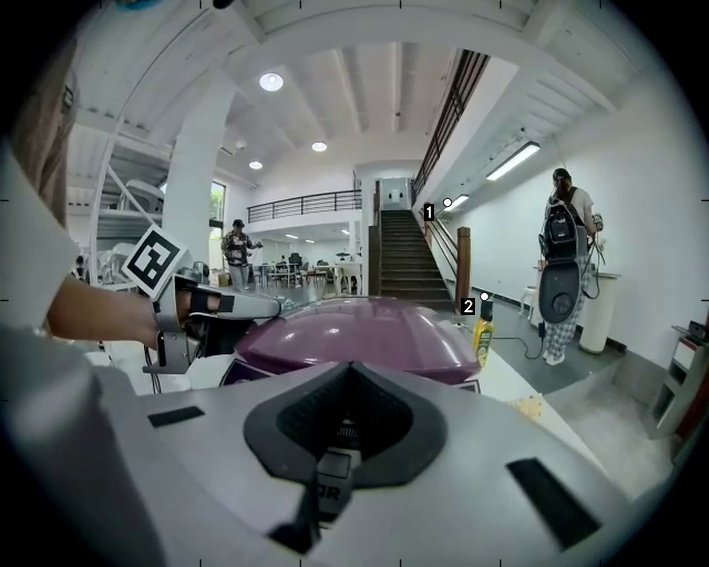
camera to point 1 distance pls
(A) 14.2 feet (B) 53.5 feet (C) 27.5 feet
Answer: (A) 14.2 feet
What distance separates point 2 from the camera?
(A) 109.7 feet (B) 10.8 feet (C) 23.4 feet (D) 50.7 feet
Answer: (B) 10.8 feet
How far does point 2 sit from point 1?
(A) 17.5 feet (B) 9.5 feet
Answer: (B) 9.5 feet
